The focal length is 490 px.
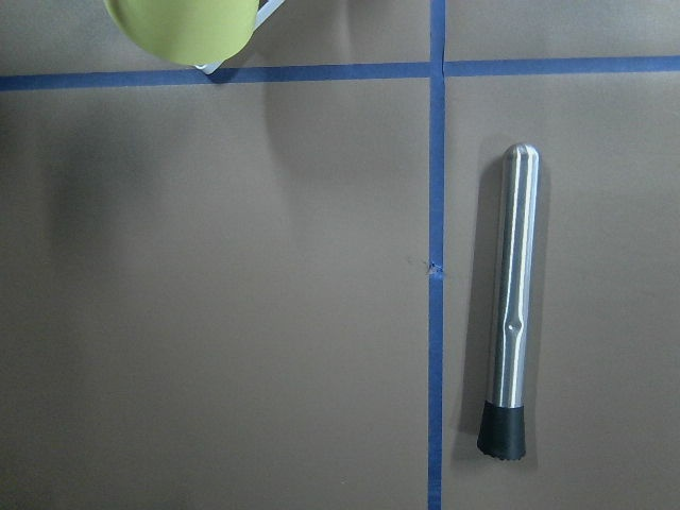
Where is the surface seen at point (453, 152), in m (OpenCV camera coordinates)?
(0.076, -0.071, 0.332)

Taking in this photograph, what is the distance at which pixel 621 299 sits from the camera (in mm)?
338

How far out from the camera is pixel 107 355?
14.15 inches

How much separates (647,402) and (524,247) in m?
0.147

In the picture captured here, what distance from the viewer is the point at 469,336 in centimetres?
34.6

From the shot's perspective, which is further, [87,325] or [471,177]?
[87,325]

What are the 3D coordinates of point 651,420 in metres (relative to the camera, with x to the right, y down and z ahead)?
(0.219, 0.114, 0.347)

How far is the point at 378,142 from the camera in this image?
33.4 centimetres

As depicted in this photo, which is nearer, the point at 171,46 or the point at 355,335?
the point at 171,46

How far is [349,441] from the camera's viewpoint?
0.359 m

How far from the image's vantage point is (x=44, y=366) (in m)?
0.363

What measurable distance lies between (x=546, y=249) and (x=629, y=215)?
0.192ft

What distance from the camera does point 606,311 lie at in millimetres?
340

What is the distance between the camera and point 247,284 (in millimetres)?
349

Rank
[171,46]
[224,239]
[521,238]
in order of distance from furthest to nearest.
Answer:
1. [224,239]
2. [521,238]
3. [171,46]

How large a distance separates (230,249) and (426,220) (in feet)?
0.453

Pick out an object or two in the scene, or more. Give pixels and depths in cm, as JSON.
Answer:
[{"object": "cylindrical steel muddler", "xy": [514, 298], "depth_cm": 32.3}]

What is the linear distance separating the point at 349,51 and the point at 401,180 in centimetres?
9.2
